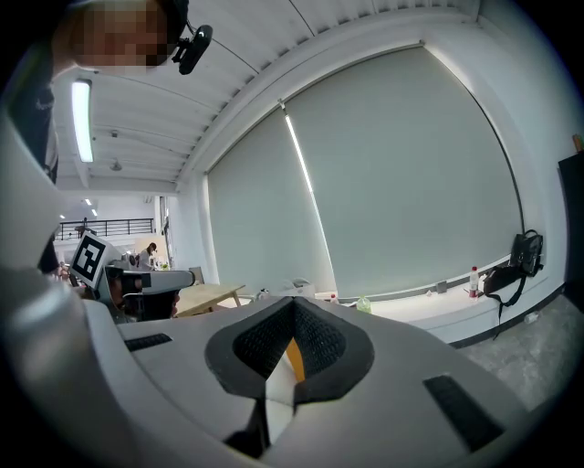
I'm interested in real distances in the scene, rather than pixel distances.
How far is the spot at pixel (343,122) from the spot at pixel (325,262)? Around 1.21 m, point to point.
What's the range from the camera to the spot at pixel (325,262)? 1.19 m or so.
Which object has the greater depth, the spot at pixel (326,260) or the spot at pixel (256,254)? The spot at pixel (256,254) is further away.
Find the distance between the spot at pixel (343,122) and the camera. 0.94 m, roughly.
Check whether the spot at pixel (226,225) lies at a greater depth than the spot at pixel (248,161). Yes.
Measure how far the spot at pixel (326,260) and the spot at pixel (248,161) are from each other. Just about 1.45 m.
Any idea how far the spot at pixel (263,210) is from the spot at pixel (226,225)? It comes to 0.72 m.
